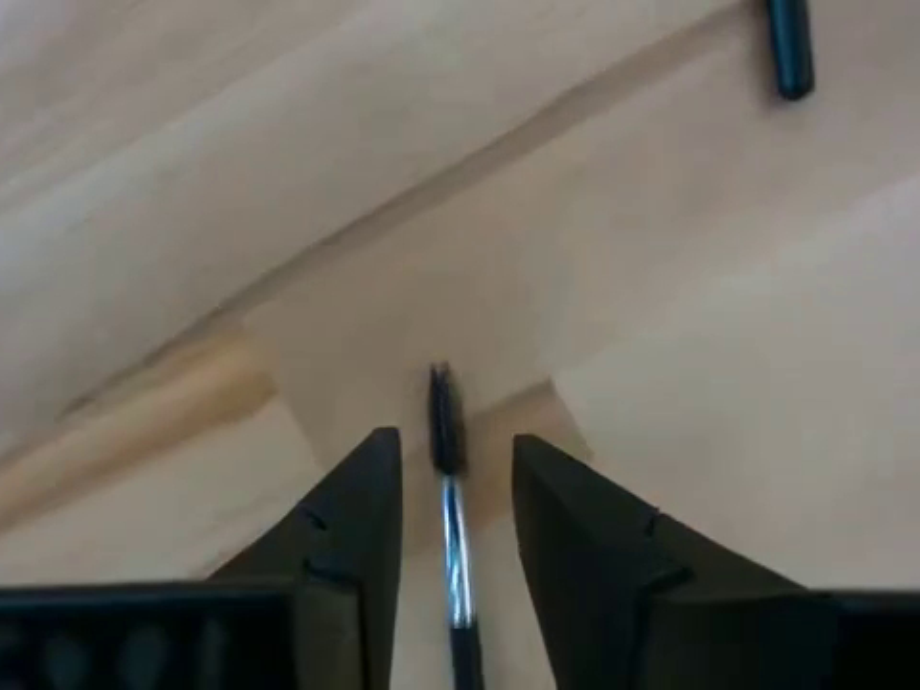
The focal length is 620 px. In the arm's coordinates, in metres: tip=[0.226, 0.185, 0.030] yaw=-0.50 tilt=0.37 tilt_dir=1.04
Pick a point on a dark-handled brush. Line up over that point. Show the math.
Dark-handled brush: at (447, 451)
Going straight down, the gripper lands at: (455, 443)
Offset right in the picture ≈ -0.001 m
Offset up in the picture ≈ -0.002 m
Picture right, in the arm's axes = (cos(yaw), sin(yaw)) = (cos(-0.50), sin(-0.50)) = (0.878, -0.479)
Picture up, in the arm's axes = (-sin(yaw), cos(yaw)) = (0.479, 0.878)
Move = offset right * picture right + offset up * picture up = -0.001 * (0.878, -0.479) + (-0.002) * (0.479, 0.878) = (-0.002, -0.001) m
Target = tip + move = (0.226, 0.185) + (-0.002, -0.001) = (0.224, 0.184) m
Length of the move = sqrt((-0.002)^2 + (-0.001)^2) = 0.002 m
Already lined up (within 0.02 m)? 0.002 < 0.02, so yes
